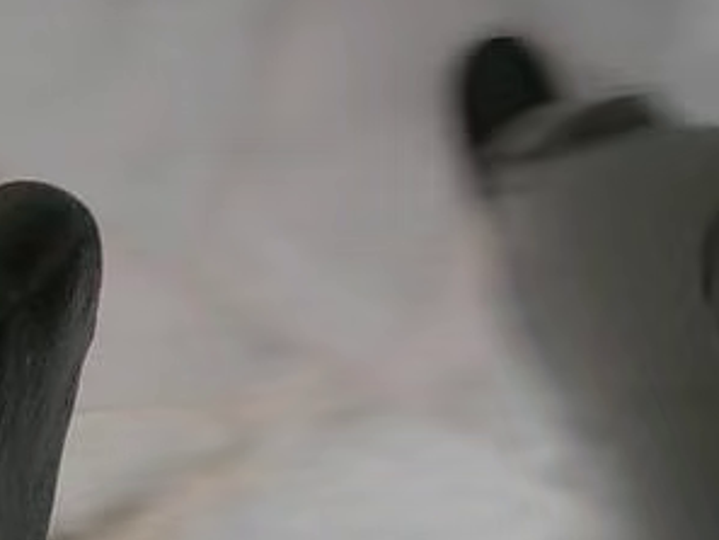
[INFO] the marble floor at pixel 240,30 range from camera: 0.575 metres
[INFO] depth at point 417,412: 0.631 metres
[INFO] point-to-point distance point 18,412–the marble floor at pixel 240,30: 0.525 metres
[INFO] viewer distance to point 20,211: 0.093 metres
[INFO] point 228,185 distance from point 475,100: 0.160 metres
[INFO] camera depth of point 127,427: 0.653 metres
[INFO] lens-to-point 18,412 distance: 0.076 metres
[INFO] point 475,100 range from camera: 0.565 metres
